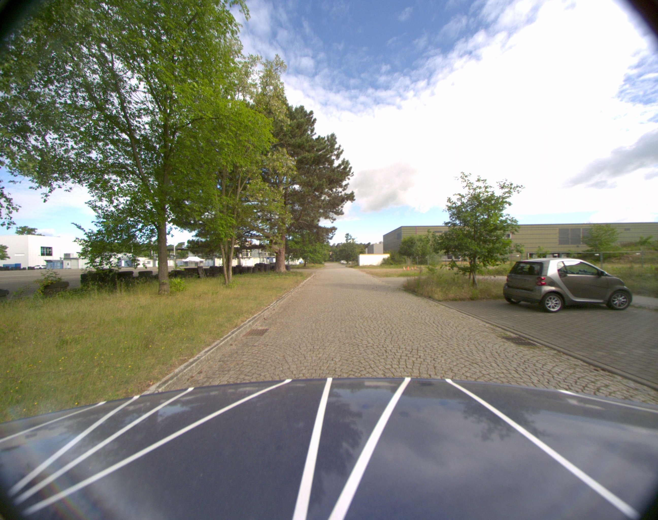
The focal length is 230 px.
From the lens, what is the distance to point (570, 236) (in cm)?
6112

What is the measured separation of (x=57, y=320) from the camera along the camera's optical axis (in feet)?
16.6

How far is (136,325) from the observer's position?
4.87 metres

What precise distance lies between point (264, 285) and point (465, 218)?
32.3 feet

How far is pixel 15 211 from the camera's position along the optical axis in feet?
19.6

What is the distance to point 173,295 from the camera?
8.60m

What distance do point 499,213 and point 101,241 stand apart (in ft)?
56.5

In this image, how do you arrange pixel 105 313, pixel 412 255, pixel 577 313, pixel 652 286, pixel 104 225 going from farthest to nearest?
1. pixel 412 255
2. pixel 652 286
3. pixel 104 225
4. pixel 577 313
5. pixel 105 313

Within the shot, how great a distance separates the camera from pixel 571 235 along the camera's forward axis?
61.0 metres

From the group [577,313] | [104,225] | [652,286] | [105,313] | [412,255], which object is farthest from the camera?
[412,255]

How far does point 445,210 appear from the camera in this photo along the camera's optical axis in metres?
11.8

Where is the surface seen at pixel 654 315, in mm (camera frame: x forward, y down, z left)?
(6314, 1456, -8866)

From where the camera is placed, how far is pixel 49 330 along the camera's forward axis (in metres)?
4.66

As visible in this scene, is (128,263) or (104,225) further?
(128,263)

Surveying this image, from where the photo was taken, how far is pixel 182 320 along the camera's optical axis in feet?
18.2

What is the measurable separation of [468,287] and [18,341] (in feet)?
43.9

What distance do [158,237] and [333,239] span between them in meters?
22.5

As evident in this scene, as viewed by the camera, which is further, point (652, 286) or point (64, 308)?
point (652, 286)

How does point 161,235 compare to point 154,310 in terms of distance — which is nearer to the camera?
point 154,310

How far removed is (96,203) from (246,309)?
7318mm

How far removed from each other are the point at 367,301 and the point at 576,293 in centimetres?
624

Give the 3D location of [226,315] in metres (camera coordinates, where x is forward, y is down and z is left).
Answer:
(6.31, 1.45, 2.83)

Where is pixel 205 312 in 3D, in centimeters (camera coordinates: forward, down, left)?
(657, 142, 354)
